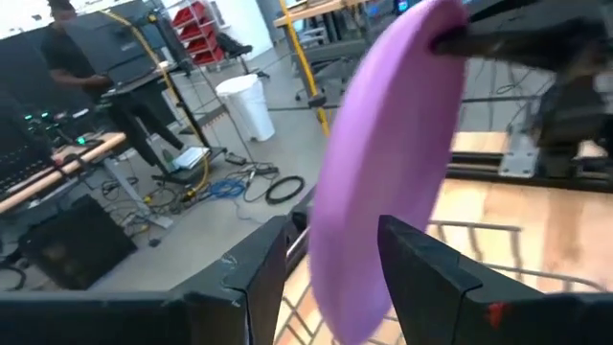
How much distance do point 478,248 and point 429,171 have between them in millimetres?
314

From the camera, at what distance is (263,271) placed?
0.07 m

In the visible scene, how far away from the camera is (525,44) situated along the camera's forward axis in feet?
0.57

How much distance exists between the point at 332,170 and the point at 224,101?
301.5 cm

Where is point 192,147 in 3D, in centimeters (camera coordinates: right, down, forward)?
(-119.8, -29.5, 320.0)

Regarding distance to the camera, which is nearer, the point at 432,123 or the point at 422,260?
the point at 422,260

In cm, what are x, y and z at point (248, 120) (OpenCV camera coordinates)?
(-58.3, -53.5, 299.9)

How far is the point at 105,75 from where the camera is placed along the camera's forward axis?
2331 millimetres

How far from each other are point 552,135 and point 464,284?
57.6 cm

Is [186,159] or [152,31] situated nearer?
[152,31]

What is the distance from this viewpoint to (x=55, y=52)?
2321 millimetres

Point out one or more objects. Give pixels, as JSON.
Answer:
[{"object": "purple plate", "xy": [384, 182]}]

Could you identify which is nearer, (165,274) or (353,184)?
(353,184)

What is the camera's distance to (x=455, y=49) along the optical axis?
0.632 ft

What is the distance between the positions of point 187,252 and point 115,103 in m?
1.40

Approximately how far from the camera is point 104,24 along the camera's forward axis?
7.404 ft

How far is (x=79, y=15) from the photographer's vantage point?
2159 mm

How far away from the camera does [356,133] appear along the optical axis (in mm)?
108
